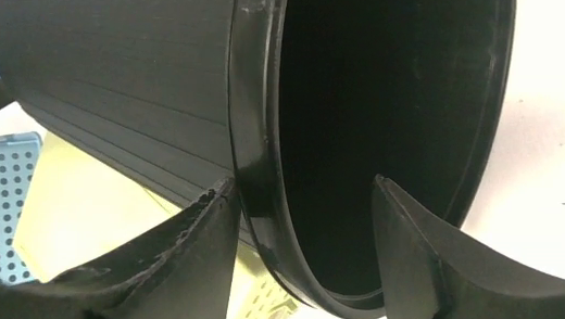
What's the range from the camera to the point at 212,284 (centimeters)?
~10.6 centimeters
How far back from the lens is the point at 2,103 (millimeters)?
~362 millimeters
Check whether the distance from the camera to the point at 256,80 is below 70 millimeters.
no
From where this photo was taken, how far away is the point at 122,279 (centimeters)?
~7.2 centimeters
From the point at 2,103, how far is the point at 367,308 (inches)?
~12.5 inches
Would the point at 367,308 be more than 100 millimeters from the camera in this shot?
yes
